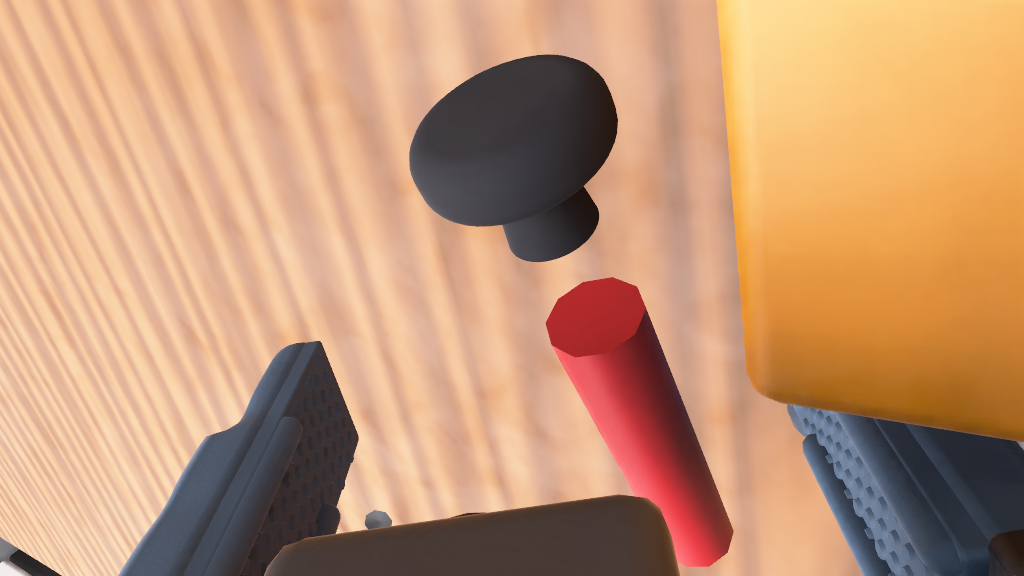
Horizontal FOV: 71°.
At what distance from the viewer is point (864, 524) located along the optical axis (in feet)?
0.367

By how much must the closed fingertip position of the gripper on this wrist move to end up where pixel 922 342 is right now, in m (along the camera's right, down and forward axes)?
(0.029, -0.010, -0.092)

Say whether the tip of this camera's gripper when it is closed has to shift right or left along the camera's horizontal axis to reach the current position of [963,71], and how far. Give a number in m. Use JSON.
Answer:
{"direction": "right", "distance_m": 0.026}

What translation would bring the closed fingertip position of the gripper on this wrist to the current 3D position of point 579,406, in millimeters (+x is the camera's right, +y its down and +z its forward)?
(15, 26, 91)

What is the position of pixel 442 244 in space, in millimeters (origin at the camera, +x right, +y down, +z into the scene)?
(-24, -15, 245)

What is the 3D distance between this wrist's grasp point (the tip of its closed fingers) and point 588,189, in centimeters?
6.4

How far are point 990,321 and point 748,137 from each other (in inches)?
1.02

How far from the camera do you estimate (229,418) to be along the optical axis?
1.317 ft

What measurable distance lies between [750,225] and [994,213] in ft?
0.064

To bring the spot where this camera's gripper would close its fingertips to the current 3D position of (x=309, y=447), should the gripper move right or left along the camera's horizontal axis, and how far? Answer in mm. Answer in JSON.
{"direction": "left", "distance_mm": 48}

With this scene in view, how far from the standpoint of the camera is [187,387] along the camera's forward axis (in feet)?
1.349

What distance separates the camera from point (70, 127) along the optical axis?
340 mm

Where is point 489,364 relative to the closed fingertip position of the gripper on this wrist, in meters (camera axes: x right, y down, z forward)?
(-0.016, 0.013, 0.105)

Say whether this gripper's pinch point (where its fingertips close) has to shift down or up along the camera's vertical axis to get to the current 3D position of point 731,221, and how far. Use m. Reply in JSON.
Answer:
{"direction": "up", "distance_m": 0.032}

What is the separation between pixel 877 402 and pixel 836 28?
36 mm

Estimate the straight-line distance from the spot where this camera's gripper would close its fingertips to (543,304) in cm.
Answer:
7.7

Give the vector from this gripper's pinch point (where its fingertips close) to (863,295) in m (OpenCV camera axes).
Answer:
(0.024, -0.014, -0.091)

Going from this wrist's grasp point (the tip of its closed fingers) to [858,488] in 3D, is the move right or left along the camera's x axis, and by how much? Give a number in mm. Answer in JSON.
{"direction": "right", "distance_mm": 45}

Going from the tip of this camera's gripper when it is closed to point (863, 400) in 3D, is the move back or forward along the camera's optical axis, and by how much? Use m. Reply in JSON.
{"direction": "back", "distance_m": 0.086}

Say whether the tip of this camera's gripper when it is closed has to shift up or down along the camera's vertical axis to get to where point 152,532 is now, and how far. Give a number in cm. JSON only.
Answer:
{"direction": "down", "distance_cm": 2.3}
